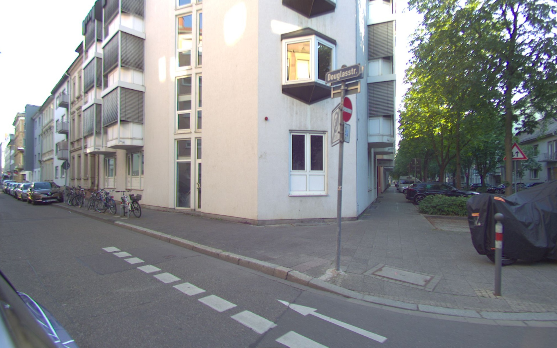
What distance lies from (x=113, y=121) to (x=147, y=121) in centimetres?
217

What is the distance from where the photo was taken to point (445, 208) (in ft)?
39.7

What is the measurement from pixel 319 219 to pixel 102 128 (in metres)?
14.2

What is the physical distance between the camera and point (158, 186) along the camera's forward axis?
1430 cm

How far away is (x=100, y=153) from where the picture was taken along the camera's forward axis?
19.3 meters

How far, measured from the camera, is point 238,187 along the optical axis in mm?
9850

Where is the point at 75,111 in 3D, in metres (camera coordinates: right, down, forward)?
(-18.95, -5.73, 27.64)

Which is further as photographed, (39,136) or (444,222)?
(39,136)

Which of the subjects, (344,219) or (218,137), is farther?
(218,137)

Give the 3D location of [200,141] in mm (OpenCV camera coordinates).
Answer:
(-3443, -1433, 13471)

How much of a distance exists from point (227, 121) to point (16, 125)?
300ft

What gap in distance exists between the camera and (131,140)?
1541 centimetres

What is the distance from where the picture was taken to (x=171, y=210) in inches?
528

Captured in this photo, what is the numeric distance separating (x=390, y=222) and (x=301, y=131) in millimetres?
4195

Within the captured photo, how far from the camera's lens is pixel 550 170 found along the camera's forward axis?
123ft

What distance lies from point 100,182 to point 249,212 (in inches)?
668

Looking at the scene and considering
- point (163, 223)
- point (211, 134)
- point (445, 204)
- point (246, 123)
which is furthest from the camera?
point (445, 204)

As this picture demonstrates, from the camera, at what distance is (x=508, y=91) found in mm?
12054

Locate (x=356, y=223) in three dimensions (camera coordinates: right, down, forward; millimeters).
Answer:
(2705, 1601, 9464)

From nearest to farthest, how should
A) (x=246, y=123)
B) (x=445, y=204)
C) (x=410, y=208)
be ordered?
1. (x=246, y=123)
2. (x=445, y=204)
3. (x=410, y=208)

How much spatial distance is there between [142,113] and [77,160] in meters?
15.4

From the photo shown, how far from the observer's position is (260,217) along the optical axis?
917 cm

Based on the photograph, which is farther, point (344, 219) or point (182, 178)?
point (182, 178)
